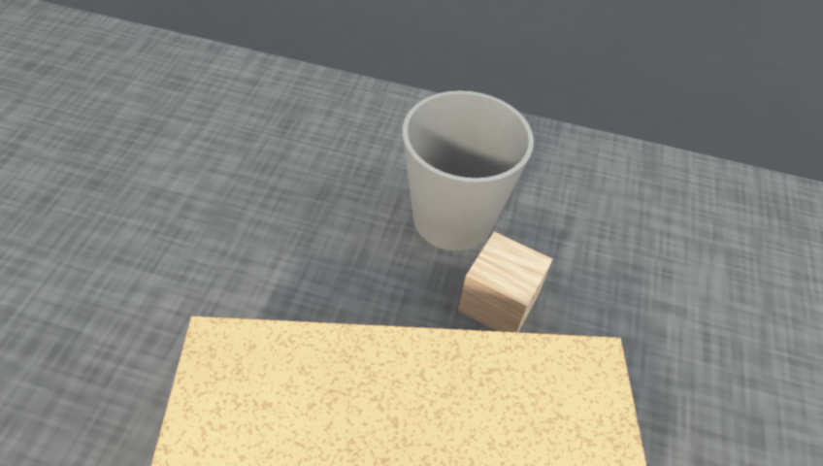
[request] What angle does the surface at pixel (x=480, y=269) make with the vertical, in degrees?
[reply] 90 degrees
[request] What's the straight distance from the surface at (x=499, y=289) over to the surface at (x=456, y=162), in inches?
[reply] 5 in
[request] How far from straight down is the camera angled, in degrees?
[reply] 39 degrees
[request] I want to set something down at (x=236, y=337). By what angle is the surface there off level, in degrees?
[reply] 0 degrees
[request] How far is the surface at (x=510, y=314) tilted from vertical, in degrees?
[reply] 0 degrees
